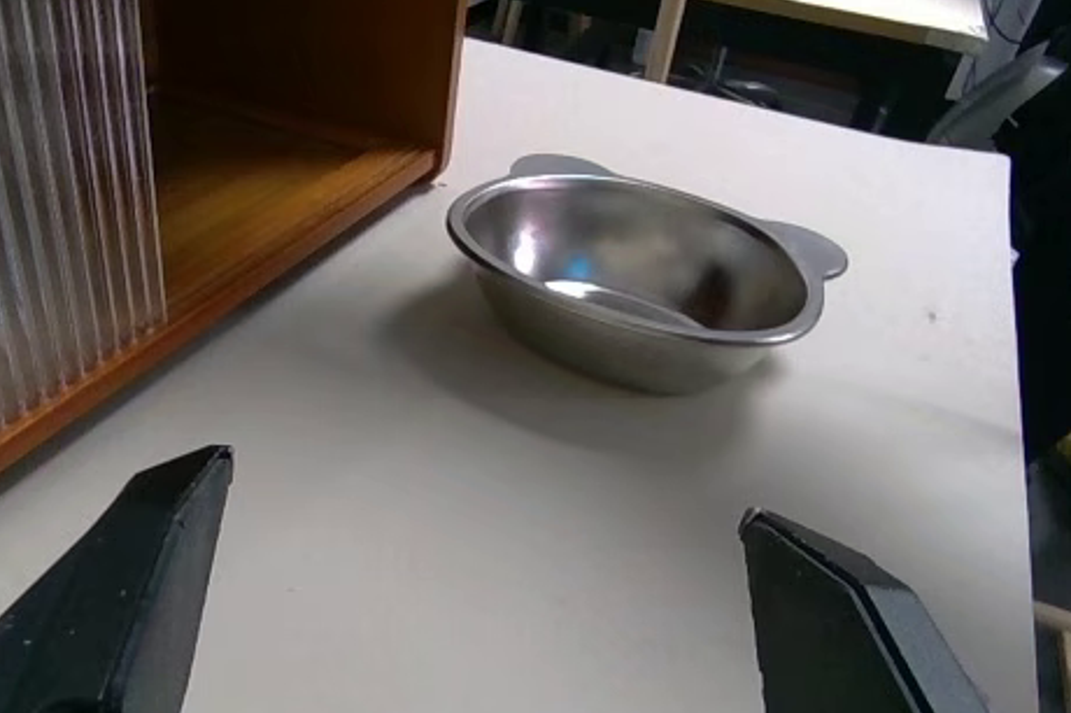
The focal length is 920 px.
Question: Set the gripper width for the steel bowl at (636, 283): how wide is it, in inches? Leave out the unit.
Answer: 5.3

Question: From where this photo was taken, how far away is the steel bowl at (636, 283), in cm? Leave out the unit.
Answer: 41.1

